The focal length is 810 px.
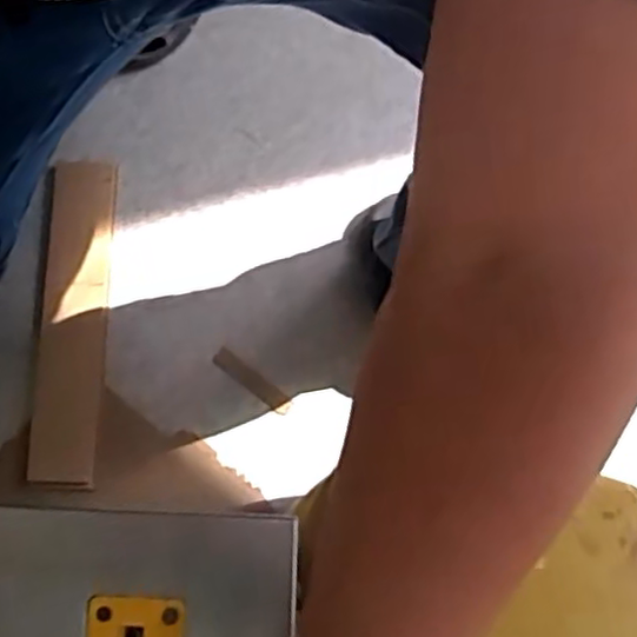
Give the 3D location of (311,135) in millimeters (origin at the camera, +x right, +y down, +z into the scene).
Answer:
(-9, -178, 815)

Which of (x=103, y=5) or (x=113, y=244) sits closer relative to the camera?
(x=103, y=5)

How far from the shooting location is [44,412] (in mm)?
695

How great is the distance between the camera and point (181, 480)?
0.697m

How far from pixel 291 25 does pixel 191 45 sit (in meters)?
0.103

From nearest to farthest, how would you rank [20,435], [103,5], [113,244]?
[103,5] < [20,435] < [113,244]

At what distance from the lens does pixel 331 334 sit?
28.70 inches

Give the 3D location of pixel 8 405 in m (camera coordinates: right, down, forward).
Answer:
(-0.278, 0.078, 0.697)

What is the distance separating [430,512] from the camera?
0.269 metres

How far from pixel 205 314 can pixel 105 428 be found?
138 millimetres

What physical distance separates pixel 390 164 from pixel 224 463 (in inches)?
13.00

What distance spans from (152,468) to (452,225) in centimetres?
51.2

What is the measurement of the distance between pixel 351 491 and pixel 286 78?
0.606 meters

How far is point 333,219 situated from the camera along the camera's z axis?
2.643 feet

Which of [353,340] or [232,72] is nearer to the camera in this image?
[353,340]

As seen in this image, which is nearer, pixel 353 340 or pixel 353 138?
pixel 353 340

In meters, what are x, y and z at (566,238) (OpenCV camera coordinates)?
(0.068, -0.021, 0.231)

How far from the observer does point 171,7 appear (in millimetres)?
488

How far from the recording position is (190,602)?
39.9cm

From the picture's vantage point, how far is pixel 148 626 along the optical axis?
39.4cm

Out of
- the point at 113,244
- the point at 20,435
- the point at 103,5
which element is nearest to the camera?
the point at 103,5

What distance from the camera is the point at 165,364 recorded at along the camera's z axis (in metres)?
0.731

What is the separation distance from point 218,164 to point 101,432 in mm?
287
